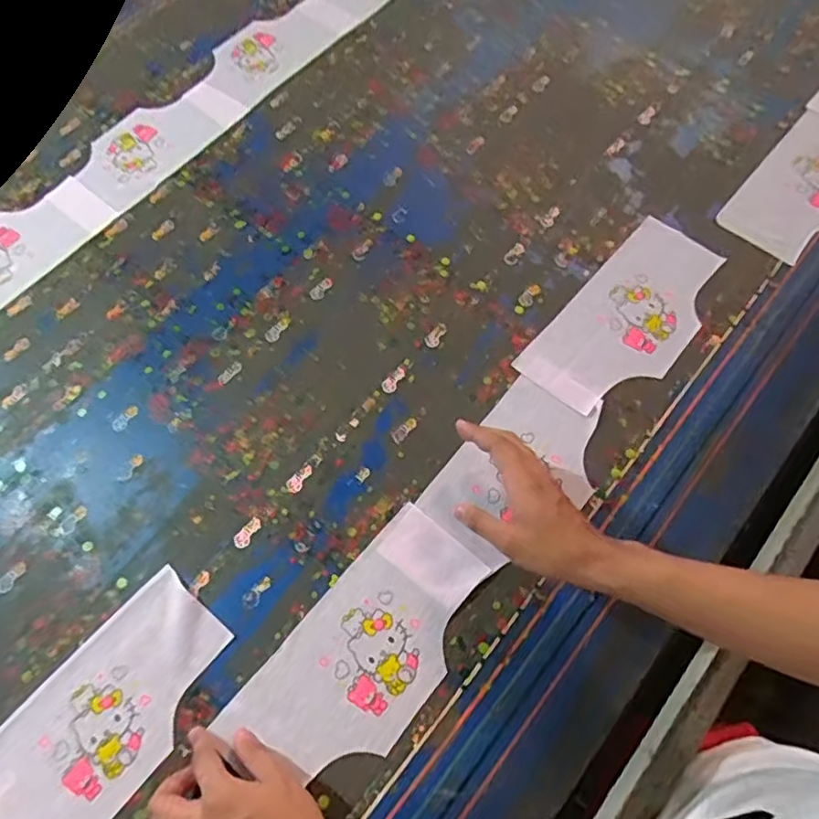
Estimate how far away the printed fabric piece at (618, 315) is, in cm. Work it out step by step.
Edges: (702, 245), (557, 399)
Physical size ≈ 24.6 cm
Apparent size = √((702 − 557)² + (399 − 245)²) = 212 px
Focal length ≈ 610 px
Distance = focal length × physical size ÷ apparent size = 610 × 24.6 ÷ 212 = 70.8 cm
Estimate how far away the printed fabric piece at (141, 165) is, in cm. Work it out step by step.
Edges: (65, 214), (218, 89)
Physical size ≈ 27.7 cm
Apparent size = √((218 − 65)² + (214 − 89)²) = 198 px
Distance = focal length × physical size ÷ apparent size = 610 × 27.7 ÷ 198 = 85.3 cm
